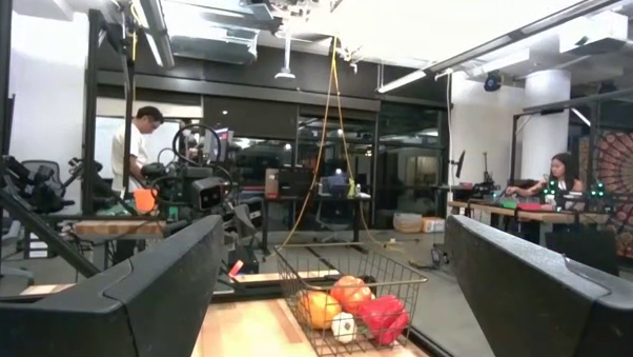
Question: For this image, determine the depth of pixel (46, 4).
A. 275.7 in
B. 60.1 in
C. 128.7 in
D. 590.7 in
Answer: C.

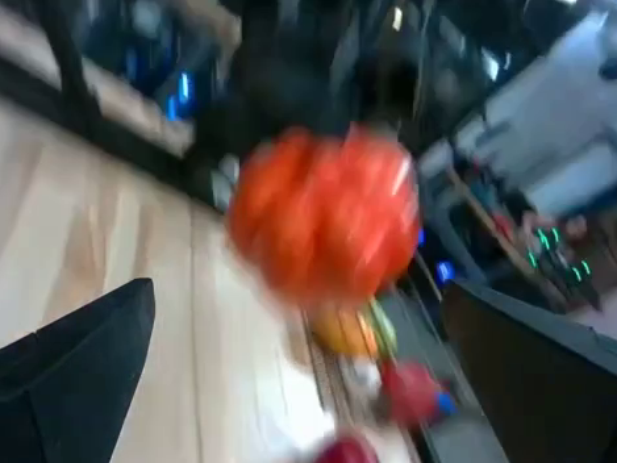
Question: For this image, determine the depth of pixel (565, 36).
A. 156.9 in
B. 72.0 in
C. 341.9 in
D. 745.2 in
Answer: A.

